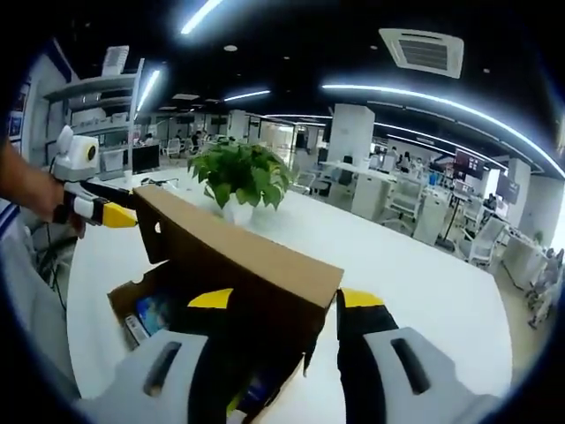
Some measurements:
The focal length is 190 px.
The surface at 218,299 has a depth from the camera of 90 millimeters.
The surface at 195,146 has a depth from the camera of 5989 millimeters.
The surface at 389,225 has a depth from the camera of 2734 millimeters.
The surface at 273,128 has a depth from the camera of 5896 millimeters.
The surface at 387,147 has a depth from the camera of 5354 millimeters.
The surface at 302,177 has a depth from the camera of 3141 millimeters.
